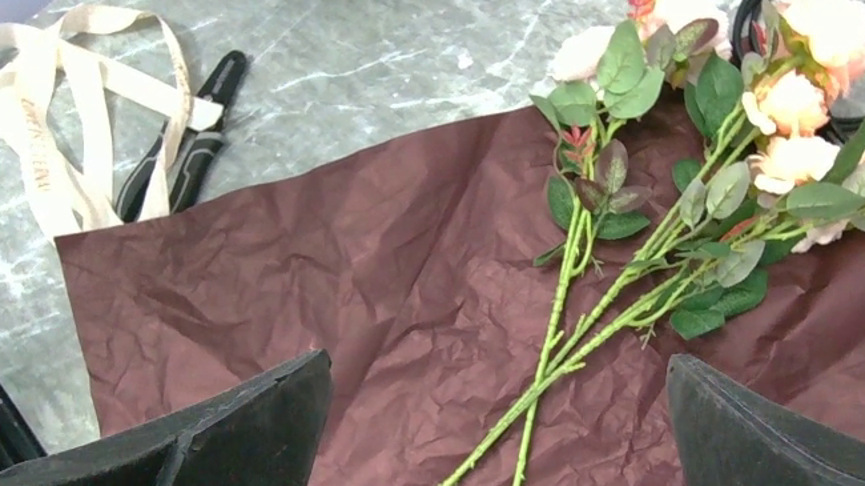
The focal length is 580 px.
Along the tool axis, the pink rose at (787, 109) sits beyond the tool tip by 0.25m.
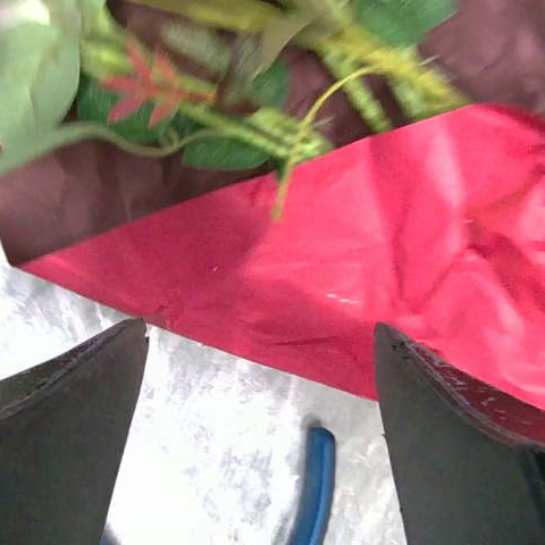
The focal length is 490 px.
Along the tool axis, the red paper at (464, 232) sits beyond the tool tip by 0.08m.
